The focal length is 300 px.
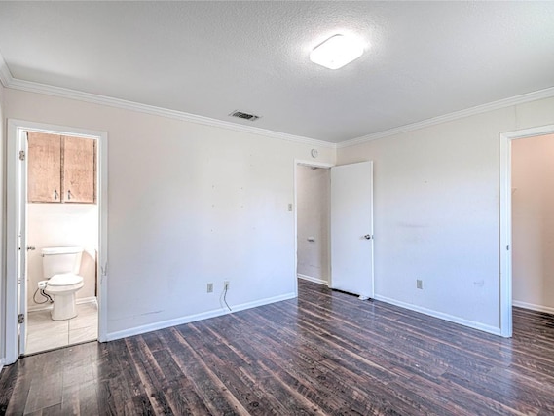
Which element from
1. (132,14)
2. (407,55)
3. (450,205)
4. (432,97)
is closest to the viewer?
(132,14)

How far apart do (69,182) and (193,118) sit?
6.00 ft

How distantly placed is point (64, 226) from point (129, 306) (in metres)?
1.80

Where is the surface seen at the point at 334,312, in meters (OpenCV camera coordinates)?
(0.73, 1.31, 3.78)

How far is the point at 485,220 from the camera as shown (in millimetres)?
3170

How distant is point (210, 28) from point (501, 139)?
9.80ft

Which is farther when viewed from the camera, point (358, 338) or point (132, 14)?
point (358, 338)

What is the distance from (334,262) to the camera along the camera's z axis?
4.89 metres

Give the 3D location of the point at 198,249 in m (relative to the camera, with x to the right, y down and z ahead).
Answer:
(-0.92, 0.49, 3.55)

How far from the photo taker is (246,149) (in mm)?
3979

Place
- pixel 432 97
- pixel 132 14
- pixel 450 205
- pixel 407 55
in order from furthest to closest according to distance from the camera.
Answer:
pixel 450 205, pixel 432 97, pixel 407 55, pixel 132 14

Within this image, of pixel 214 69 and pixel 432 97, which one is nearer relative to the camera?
pixel 214 69

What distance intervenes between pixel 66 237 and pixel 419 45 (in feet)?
14.9

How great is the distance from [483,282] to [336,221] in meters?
2.13

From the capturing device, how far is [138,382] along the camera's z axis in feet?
7.41

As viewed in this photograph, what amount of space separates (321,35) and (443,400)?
8.30 ft

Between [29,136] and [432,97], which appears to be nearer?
[432,97]

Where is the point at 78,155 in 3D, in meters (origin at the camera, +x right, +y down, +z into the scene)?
(-2.53, -0.67, 3.88)

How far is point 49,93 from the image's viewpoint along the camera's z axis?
2.72m

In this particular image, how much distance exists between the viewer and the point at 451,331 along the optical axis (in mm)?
3138

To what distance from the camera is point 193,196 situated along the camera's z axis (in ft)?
11.5

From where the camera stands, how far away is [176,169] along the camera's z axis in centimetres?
340

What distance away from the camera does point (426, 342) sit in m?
2.89
